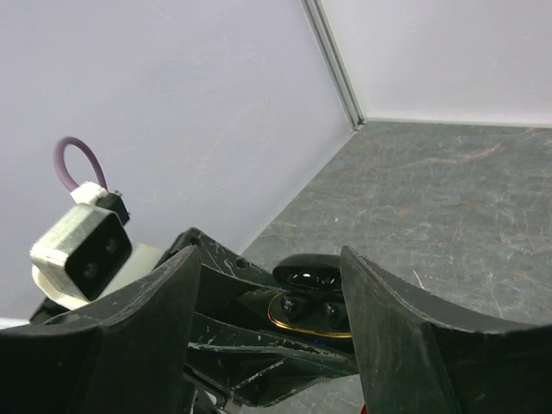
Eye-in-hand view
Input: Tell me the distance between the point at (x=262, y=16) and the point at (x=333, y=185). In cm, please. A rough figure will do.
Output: 40
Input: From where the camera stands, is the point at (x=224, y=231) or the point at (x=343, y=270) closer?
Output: point at (x=343, y=270)
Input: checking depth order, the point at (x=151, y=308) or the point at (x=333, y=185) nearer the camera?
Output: point at (x=151, y=308)
